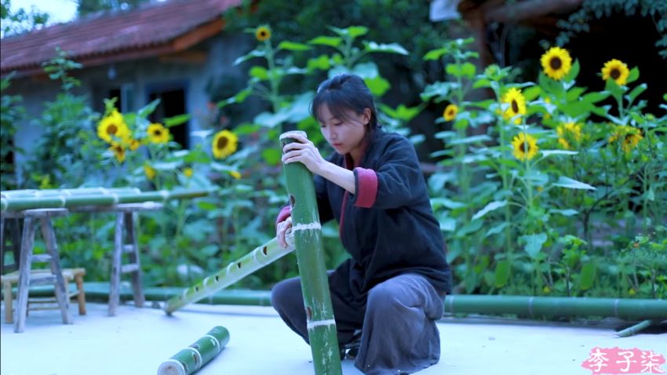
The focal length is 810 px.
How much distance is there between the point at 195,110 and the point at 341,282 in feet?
22.5

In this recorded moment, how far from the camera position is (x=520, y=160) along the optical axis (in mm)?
4430

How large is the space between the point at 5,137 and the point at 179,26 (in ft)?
12.6

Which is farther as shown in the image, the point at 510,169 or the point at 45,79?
the point at 45,79

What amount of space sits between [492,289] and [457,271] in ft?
1.15

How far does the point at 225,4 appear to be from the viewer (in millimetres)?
9711

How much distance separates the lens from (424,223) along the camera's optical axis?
9.89 feet

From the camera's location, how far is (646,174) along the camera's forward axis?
4121 mm

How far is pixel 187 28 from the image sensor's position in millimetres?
9109

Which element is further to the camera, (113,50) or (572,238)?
(113,50)

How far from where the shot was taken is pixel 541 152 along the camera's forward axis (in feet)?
13.8

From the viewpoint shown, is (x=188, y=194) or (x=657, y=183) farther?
(x=188, y=194)

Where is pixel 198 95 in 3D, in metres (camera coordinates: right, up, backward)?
(-1.68, 1.14, -10.00)

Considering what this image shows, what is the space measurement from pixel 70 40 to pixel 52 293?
224cm

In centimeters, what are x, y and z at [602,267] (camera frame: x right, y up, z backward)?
(140, -42, -419)

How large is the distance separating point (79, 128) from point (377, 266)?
402cm

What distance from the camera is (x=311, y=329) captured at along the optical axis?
2744mm

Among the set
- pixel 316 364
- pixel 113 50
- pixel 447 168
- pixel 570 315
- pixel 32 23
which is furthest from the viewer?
pixel 113 50

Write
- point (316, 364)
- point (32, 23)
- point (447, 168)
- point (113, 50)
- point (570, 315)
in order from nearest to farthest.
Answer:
point (316, 364) < point (570, 315) < point (32, 23) < point (447, 168) < point (113, 50)

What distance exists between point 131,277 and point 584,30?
3.49 metres

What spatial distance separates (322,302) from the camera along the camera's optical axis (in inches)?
108

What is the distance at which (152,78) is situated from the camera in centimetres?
981

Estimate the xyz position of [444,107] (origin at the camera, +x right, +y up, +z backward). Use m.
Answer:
(1.27, 0.92, -9.22)
